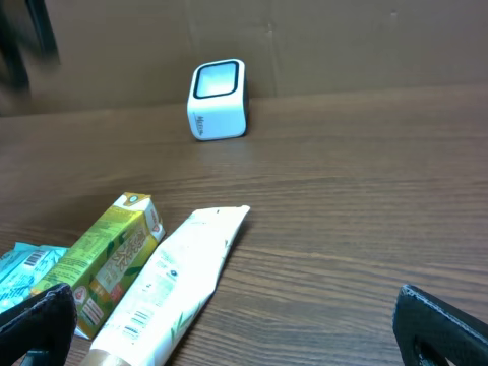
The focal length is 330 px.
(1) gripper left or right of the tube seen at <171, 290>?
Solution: right
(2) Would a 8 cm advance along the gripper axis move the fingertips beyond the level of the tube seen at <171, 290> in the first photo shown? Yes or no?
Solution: no
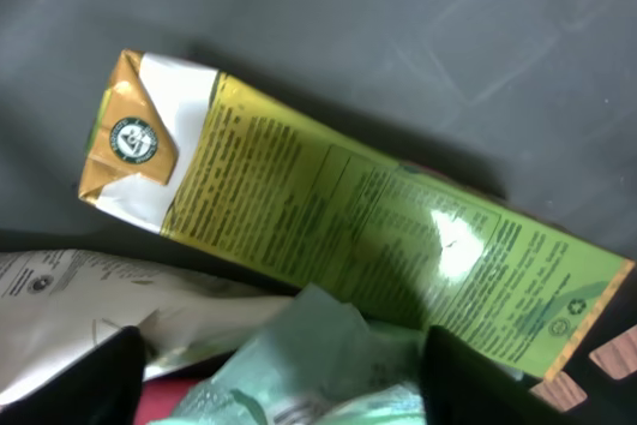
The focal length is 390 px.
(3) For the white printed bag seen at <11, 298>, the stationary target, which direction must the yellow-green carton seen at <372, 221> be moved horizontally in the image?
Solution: left
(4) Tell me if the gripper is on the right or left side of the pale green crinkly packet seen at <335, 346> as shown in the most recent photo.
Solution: left
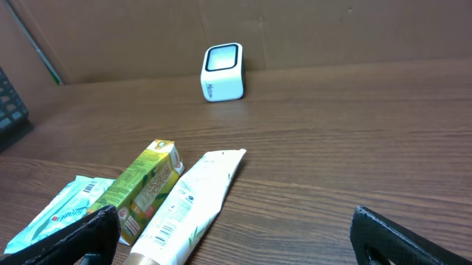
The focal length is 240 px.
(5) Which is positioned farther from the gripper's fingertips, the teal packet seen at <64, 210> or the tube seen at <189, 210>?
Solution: the teal packet
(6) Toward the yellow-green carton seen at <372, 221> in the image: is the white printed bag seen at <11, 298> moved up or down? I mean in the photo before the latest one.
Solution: up
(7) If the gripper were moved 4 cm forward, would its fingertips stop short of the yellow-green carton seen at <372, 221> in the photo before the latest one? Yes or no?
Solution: no
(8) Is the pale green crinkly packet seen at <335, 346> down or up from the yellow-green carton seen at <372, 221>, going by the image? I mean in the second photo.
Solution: down
